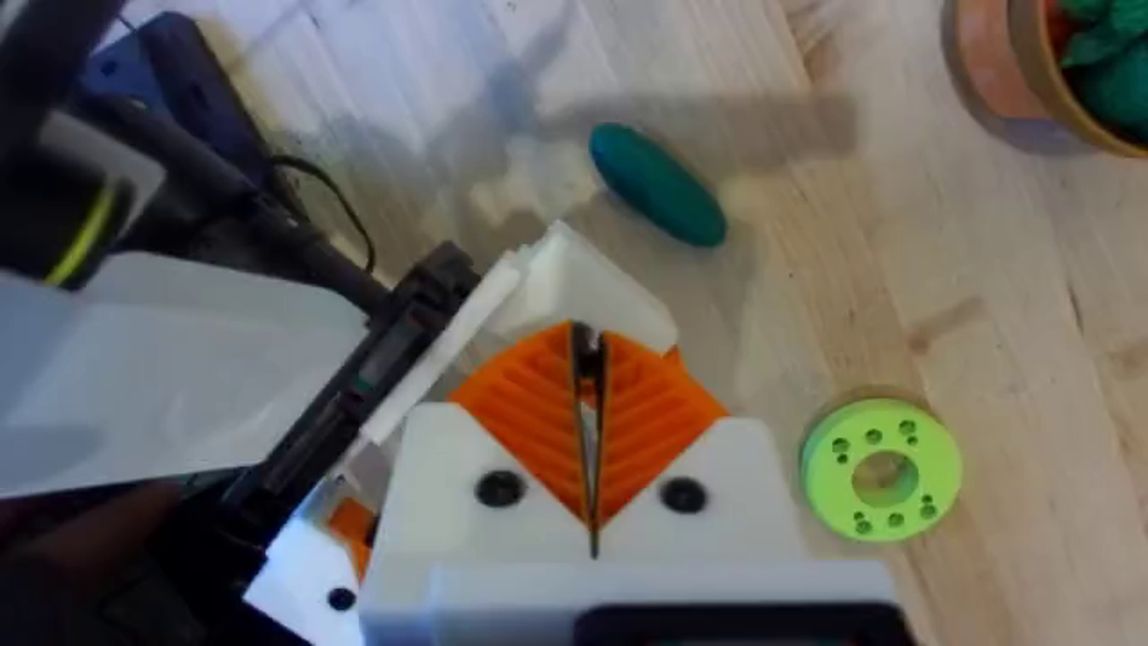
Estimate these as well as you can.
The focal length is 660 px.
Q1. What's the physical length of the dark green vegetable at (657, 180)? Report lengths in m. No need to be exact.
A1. 0.09

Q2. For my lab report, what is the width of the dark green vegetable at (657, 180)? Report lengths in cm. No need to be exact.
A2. 3

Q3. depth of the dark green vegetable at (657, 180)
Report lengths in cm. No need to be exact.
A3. 34

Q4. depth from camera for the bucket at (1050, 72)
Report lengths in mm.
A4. 250

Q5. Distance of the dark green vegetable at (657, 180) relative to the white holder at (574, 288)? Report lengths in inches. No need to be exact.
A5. 6

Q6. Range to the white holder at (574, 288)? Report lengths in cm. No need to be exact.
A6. 20

